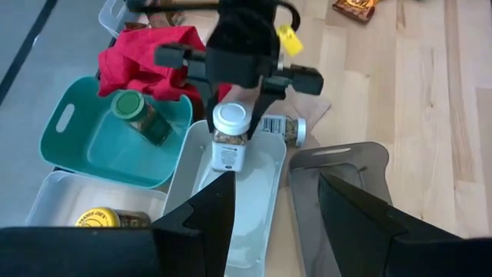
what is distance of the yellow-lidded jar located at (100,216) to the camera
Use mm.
~287 millimeters

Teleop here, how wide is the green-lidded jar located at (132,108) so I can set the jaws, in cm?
~3.9 centimeters

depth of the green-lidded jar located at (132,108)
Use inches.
~13.0 inches

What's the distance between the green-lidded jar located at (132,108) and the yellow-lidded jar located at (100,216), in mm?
~139 millimeters

